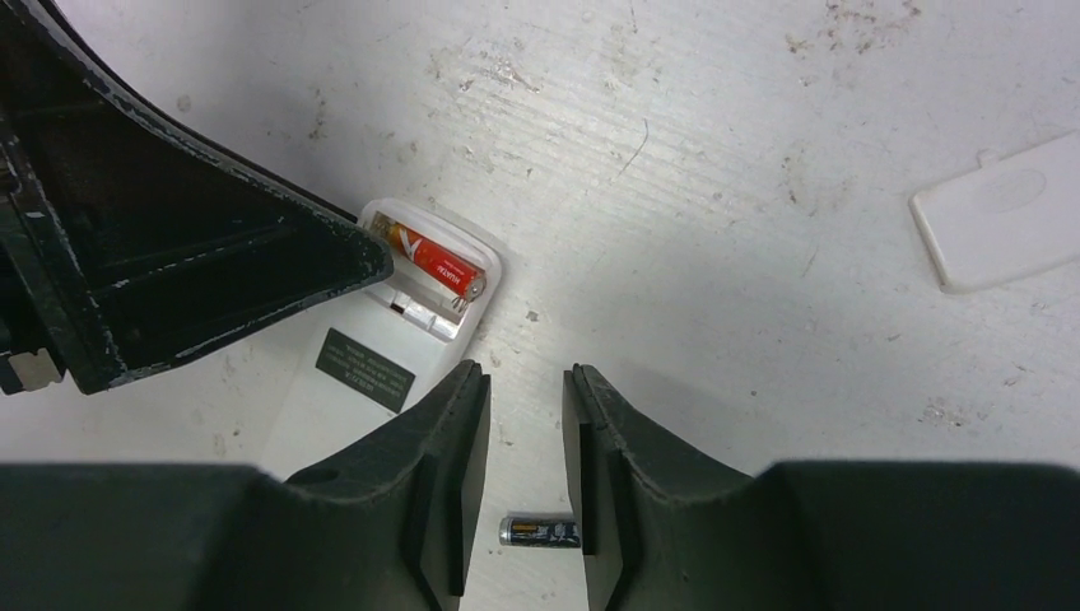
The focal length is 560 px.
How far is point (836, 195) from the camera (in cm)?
17.7
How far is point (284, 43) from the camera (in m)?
0.210
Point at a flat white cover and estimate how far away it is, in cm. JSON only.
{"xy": [1000, 229], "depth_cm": 16.4}
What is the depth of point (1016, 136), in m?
0.164
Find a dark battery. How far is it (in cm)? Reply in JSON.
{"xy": [535, 531], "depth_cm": 20.5}
